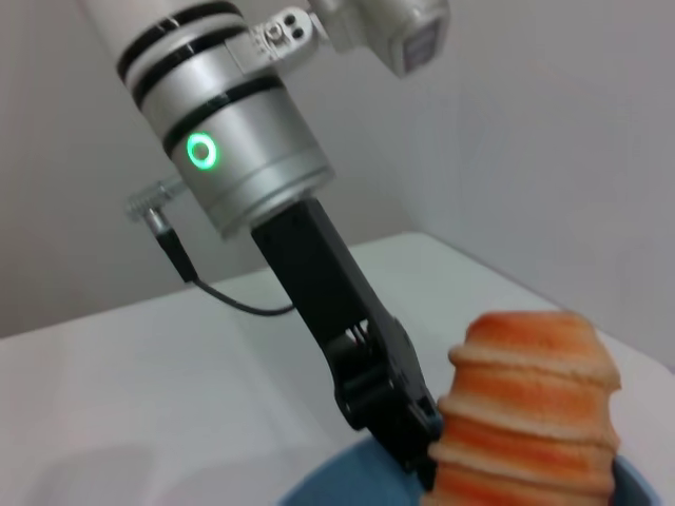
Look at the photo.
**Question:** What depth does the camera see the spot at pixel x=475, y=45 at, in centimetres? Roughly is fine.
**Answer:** 63 centimetres

